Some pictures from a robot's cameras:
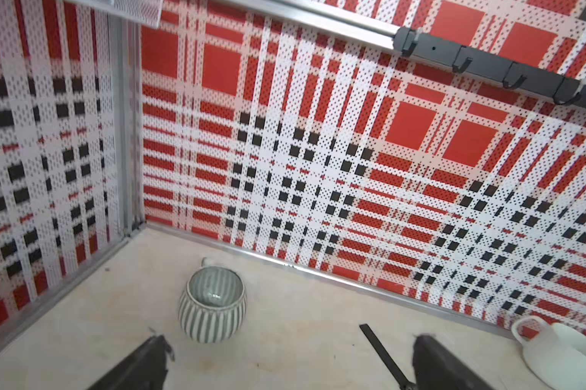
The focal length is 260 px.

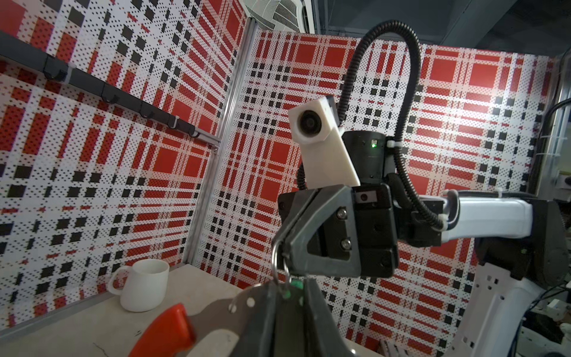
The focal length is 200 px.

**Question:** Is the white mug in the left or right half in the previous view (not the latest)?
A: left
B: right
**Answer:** B: right

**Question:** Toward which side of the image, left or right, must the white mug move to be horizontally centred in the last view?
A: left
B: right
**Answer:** B: right

